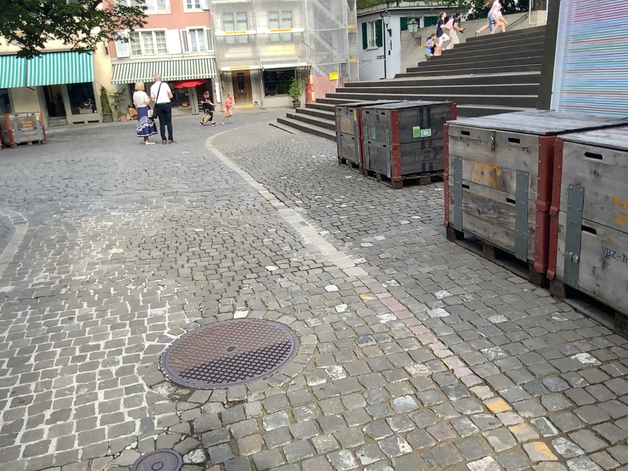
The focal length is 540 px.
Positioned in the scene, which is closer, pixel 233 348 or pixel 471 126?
pixel 233 348

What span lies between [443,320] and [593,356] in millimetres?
770

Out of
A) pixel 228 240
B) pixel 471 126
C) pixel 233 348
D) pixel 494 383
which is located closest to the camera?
pixel 494 383

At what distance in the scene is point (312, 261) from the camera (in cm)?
420

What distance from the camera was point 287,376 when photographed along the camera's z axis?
2.62 m

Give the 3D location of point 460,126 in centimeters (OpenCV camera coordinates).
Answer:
(107, -80, 397)

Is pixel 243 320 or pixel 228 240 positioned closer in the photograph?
pixel 243 320

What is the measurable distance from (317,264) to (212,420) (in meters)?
1.96

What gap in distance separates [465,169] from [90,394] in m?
2.89

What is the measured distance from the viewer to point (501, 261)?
3792mm

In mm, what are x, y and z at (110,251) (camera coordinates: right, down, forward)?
(-1749, 136, 4662)

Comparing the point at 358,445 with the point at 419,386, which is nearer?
the point at 358,445

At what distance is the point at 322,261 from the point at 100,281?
5.42ft

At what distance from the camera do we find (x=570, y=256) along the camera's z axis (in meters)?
3.05

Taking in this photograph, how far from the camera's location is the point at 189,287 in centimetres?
381

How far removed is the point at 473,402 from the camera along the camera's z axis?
2316mm

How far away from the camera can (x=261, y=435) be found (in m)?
2.20

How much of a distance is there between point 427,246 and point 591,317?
1573 mm

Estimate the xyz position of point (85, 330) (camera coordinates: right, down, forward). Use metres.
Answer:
(-1.36, 0.56, 3.21)

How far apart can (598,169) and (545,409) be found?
125 cm

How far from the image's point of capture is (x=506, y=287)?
340 centimetres

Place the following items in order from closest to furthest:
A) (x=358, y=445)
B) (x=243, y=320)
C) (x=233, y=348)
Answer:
1. (x=358, y=445)
2. (x=233, y=348)
3. (x=243, y=320)

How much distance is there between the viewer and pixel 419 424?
219 cm
